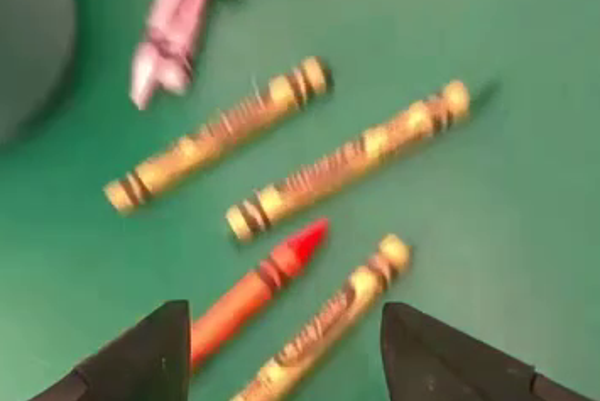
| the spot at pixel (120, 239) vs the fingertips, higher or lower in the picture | higher |
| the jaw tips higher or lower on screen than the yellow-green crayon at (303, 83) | lower |
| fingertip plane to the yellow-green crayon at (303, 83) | 78 mm |
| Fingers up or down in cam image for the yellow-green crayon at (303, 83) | up |
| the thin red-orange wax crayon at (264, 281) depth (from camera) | 155 mm |
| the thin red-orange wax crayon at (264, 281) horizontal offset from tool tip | 3 mm to the left |
